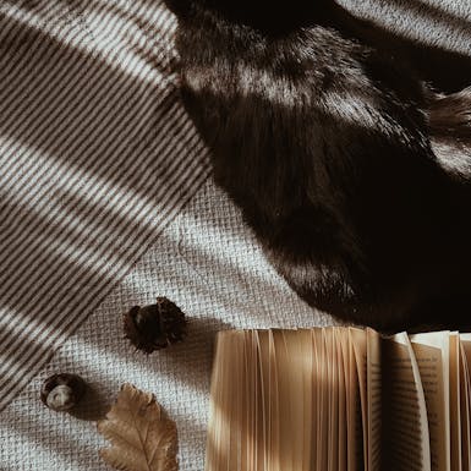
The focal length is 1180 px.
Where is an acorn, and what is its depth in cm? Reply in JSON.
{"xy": [154, 326], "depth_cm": 76.2}
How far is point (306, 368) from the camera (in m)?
0.628
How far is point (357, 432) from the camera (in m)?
0.626
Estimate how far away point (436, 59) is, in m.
0.829
